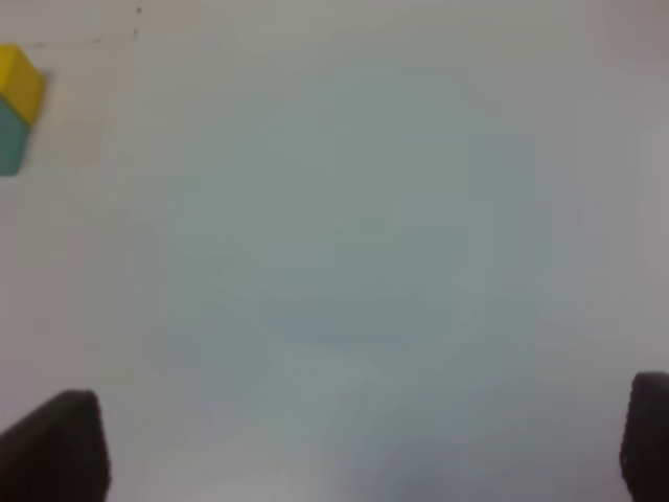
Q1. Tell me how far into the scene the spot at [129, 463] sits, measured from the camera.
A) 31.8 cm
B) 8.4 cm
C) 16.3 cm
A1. A)

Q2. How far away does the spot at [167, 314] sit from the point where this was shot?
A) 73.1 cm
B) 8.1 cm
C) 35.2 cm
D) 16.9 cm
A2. C)

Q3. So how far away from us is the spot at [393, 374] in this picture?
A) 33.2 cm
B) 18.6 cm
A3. A)

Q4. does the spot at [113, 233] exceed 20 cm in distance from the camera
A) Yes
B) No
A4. A)

